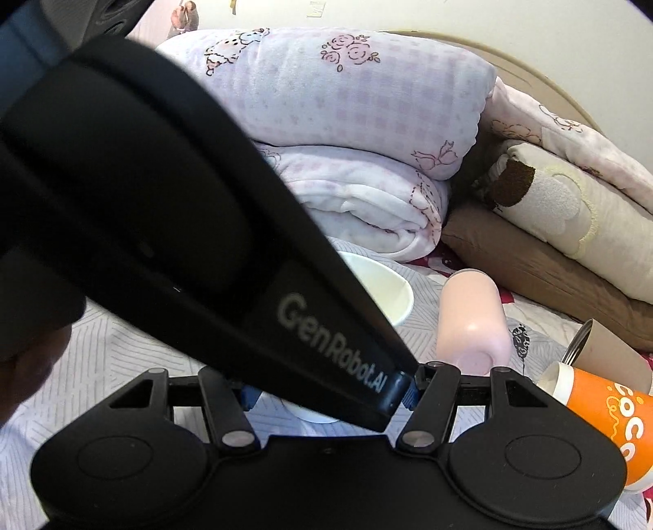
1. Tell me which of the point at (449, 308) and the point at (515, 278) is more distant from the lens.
the point at (515, 278)
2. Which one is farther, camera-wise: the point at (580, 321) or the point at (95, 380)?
the point at (580, 321)
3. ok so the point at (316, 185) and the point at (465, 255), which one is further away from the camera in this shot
the point at (465, 255)
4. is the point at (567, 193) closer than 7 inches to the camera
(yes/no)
no
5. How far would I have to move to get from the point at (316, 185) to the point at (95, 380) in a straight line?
approx. 13.1 inches
